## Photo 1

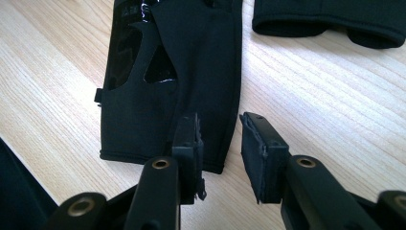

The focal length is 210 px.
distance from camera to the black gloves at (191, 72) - 5.5 in
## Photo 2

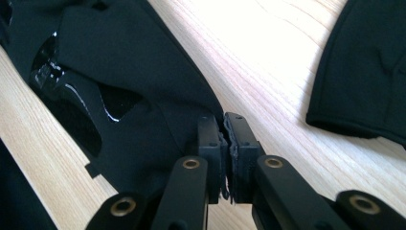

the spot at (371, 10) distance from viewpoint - 5.6 in
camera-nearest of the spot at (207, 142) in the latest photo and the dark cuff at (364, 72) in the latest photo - the spot at (207, 142) in the latest photo
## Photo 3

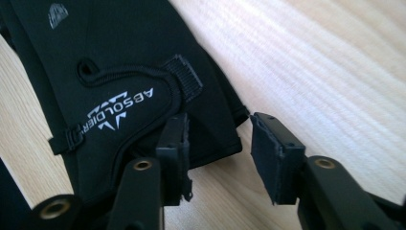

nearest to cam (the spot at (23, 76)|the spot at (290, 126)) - the spot at (290, 126)
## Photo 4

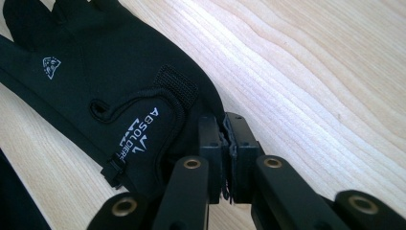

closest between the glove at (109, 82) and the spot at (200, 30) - the glove at (109, 82)
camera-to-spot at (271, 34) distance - 7.4 in
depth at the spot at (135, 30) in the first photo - 5.8 in
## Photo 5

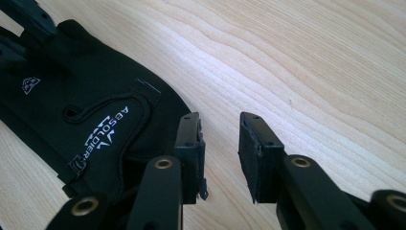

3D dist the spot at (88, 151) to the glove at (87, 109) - 1.1 in
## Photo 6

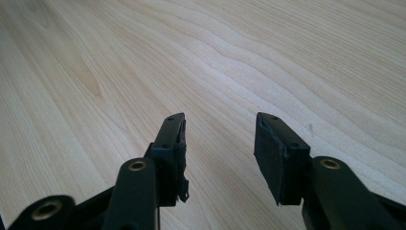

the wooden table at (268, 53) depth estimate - 7.1 in
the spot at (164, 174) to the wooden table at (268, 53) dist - 5.9 in
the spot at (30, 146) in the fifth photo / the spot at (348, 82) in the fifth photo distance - 10.4 in
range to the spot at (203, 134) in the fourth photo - 3.5 in
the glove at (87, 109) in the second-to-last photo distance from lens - 5.7 in
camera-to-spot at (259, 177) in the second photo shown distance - 2.7 in
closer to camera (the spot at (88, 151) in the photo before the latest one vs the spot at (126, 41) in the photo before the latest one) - the spot at (88, 151) in the photo before the latest one
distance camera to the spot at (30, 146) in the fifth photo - 6.1 in
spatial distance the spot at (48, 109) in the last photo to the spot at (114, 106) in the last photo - 2.9 in
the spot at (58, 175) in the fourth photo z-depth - 6.3 in
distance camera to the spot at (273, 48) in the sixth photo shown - 7.2 in
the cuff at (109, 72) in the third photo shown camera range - 4.2 in
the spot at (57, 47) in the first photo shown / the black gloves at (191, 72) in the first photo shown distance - 4.7 in
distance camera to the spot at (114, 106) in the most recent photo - 7.5 in
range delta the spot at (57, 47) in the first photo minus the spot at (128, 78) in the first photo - 1.1 in
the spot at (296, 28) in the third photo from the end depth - 7.4 in
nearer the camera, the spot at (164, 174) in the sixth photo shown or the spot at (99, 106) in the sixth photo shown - the spot at (164, 174) in the sixth photo shown
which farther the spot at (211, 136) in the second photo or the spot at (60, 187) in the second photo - the spot at (60, 187) in the second photo
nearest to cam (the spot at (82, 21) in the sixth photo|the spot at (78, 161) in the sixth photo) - the spot at (78, 161) in the sixth photo
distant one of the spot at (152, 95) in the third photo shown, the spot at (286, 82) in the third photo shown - the spot at (286, 82) in the third photo shown
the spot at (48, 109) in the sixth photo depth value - 8.0 in
